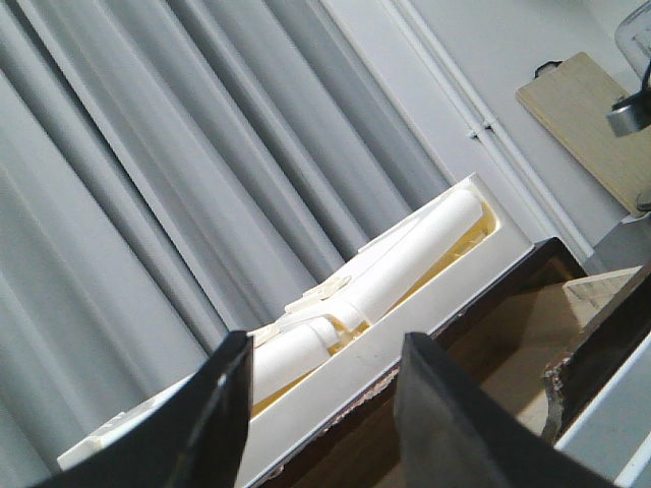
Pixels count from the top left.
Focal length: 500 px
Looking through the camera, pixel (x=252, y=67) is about 101.9 cm away.
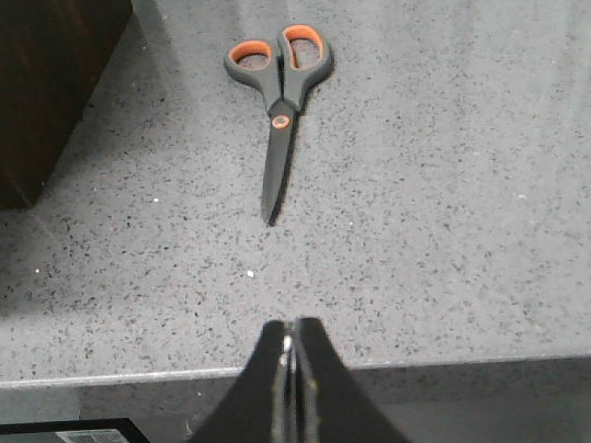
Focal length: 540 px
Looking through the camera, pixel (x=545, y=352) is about 22.5 cm away.
